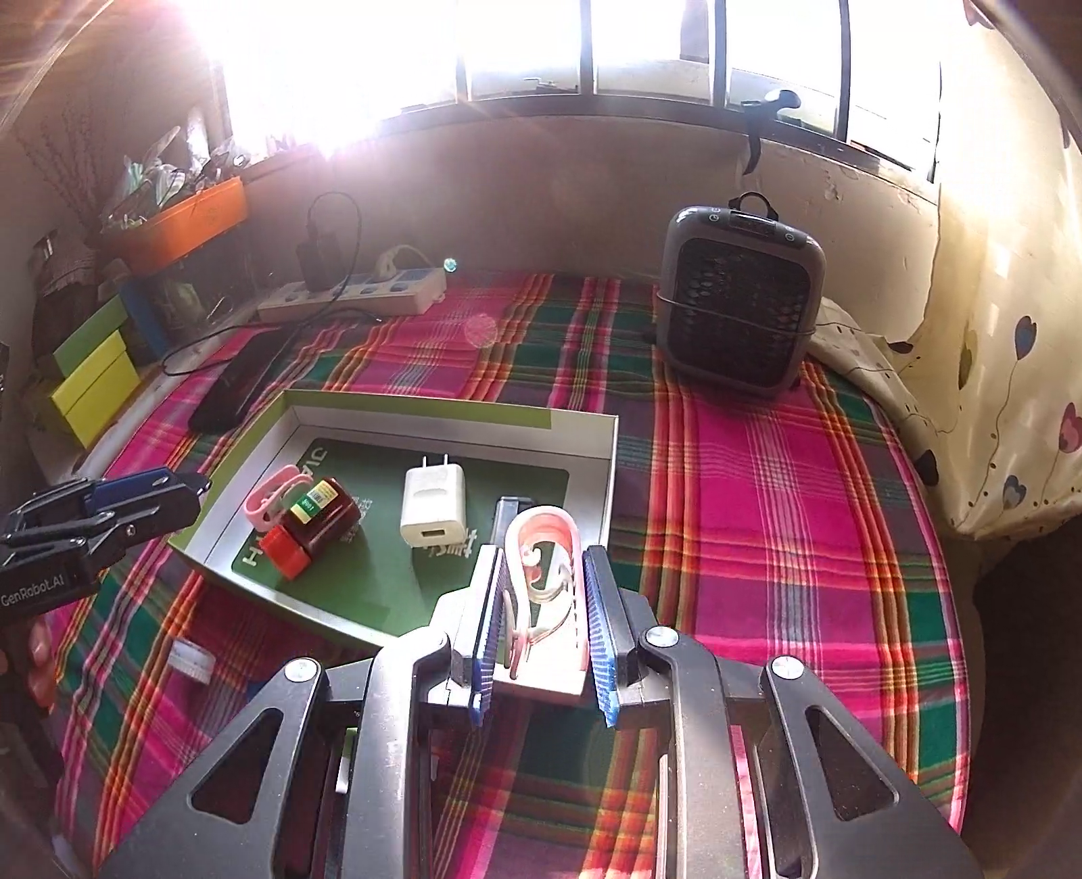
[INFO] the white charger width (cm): 3
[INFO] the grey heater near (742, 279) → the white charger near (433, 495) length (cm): 24
